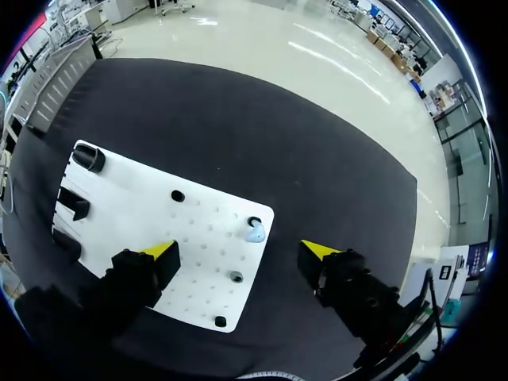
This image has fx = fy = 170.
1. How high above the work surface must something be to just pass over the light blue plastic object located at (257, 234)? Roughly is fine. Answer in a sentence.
Its top is 0.04 meters up.
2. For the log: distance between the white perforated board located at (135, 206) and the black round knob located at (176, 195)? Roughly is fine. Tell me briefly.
Straight line: 0.05 meters.
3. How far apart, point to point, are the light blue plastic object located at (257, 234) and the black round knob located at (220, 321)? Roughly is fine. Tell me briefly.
About 0.11 meters, straight-line.
